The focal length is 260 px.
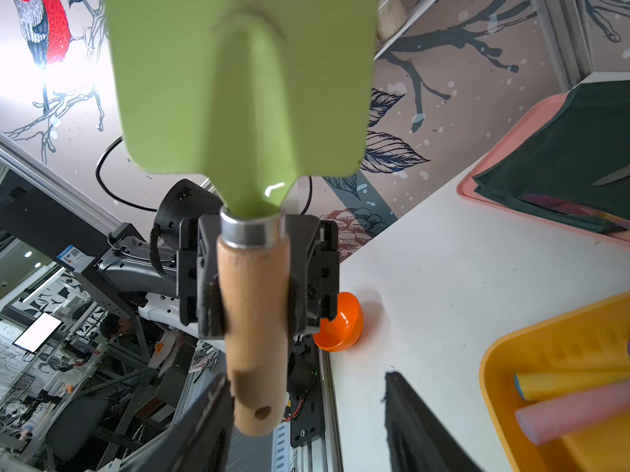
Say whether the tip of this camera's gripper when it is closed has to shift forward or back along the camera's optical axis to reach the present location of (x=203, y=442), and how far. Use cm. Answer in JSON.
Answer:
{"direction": "back", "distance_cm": 2.6}

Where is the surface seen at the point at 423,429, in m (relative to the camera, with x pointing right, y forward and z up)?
(0.027, 0.069, -0.046)

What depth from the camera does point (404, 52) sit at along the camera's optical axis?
547 millimetres

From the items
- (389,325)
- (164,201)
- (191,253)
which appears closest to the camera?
(191,253)

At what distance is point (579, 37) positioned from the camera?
524 millimetres

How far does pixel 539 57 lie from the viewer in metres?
0.561

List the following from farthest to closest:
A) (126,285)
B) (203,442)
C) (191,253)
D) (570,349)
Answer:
(126,285) → (570,349) → (191,253) → (203,442)

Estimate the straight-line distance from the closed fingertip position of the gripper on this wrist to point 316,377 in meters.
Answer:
0.446

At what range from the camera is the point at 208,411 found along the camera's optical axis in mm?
73

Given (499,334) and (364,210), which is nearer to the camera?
(499,334)

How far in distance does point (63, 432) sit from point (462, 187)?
271.2cm

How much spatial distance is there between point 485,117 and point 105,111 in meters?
0.838

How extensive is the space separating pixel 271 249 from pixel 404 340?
0.424 metres

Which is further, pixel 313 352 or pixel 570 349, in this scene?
pixel 313 352

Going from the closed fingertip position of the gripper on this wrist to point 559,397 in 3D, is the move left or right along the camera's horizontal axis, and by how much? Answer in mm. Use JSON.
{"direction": "right", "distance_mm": 245}

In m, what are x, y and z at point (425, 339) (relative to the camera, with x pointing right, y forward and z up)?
(0.172, 0.424, -0.150)

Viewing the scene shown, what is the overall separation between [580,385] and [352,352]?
0.980 ft

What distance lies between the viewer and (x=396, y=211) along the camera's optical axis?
0.708 m

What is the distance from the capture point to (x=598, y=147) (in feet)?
1.416

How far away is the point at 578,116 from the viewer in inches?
19.41

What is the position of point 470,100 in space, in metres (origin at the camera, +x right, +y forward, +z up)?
(0.338, 0.593, 0.278)

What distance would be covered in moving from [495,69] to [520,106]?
100 mm

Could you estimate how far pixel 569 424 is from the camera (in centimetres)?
25.8

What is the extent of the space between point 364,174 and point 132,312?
21.32 inches

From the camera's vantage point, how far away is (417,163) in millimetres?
651

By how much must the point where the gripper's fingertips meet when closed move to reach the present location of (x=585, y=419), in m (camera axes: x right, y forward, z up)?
(0.252, 0.161, -0.108)

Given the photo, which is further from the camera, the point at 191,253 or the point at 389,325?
the point at 389,325
